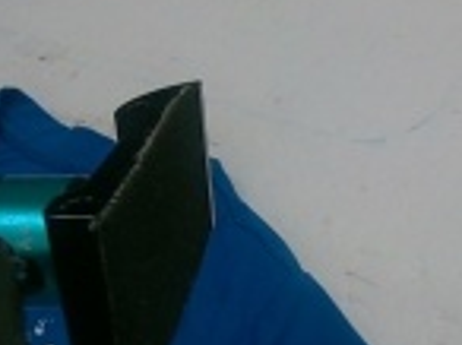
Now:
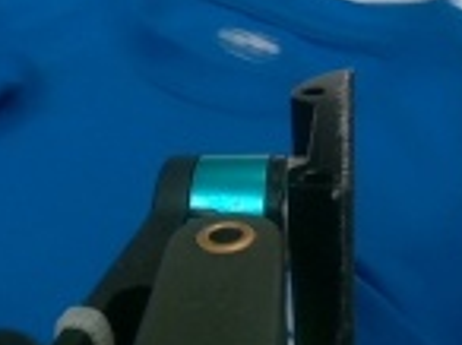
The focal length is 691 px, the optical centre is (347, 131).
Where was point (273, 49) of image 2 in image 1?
hidden
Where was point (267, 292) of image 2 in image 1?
on the gripper
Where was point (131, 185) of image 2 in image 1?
out of view
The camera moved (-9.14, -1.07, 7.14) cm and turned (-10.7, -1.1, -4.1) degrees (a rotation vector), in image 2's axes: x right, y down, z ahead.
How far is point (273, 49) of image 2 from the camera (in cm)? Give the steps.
Match in image 1: hidden, so can't triangulate
Depth ≈ 22.9 cm
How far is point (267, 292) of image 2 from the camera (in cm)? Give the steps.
Match in image 1: it moves with the camera, so can't triangulate
Depth ≈ 6.4 cm
